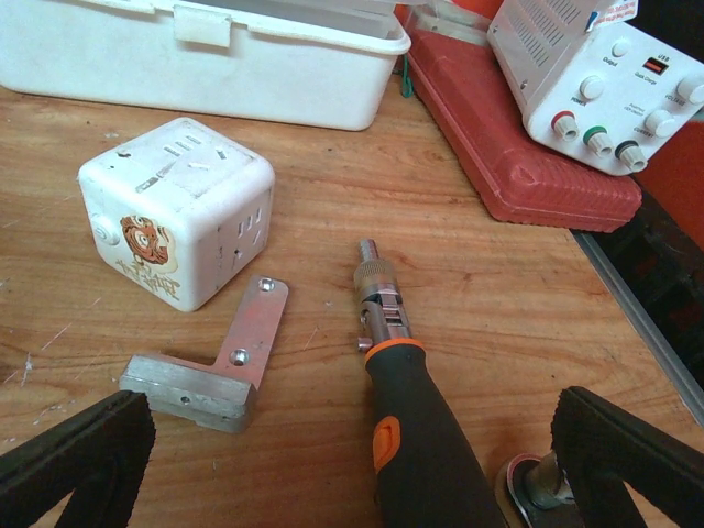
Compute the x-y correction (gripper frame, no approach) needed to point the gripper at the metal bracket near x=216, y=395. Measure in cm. 4.8cm left and 3.6cm down
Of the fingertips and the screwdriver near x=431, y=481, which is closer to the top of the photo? the fingertips
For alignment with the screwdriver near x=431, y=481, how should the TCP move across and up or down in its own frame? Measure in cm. 2.5cm right and 5.0cm down
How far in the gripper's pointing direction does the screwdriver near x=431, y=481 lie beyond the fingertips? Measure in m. 0.018m
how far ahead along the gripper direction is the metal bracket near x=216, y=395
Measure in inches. 1.6in
